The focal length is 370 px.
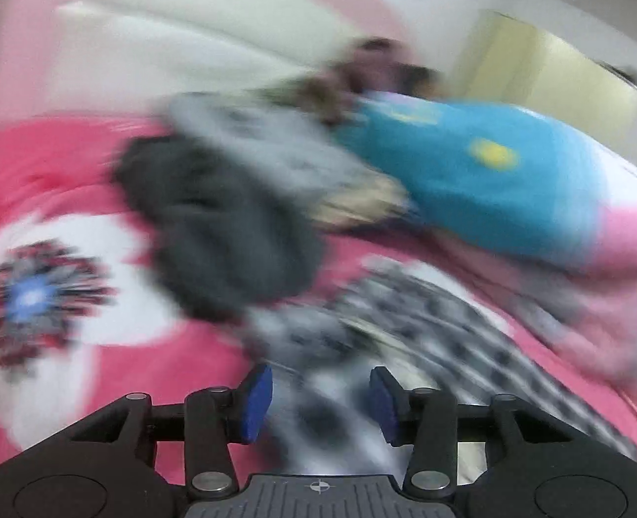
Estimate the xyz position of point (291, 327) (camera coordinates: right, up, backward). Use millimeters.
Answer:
(-20, -51, -273)

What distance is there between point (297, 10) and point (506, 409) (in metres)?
0.94

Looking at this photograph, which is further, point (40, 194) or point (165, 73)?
point (165, 73)

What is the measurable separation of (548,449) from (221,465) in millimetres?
68

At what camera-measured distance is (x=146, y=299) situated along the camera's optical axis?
25.8 cm

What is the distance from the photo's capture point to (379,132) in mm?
553

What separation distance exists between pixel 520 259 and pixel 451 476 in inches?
24.09

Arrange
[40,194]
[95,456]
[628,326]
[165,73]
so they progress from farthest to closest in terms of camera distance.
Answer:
1. [165,73]
2. [628,326]
3. [40,194]
4. [95,456]

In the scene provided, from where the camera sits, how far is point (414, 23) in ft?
4.09

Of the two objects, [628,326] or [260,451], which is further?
[628,326]

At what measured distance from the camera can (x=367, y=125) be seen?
55.8 centimetres

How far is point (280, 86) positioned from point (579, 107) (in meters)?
1.78

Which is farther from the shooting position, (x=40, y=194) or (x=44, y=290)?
(x=40, y=194)

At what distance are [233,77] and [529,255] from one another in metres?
0.68

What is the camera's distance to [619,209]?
1.587 feet

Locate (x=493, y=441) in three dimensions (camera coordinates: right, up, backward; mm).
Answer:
(43, -44, -74)

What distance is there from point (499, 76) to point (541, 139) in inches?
63.44

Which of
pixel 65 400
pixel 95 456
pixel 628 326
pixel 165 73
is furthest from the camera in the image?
pixel 165 73

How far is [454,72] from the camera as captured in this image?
5.761ft

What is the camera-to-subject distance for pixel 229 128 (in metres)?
0.44

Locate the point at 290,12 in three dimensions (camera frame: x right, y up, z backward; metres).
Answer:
(-0.068, 0.595, -0.745)

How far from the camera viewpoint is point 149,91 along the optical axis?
1.933ft

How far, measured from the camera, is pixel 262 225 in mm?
352
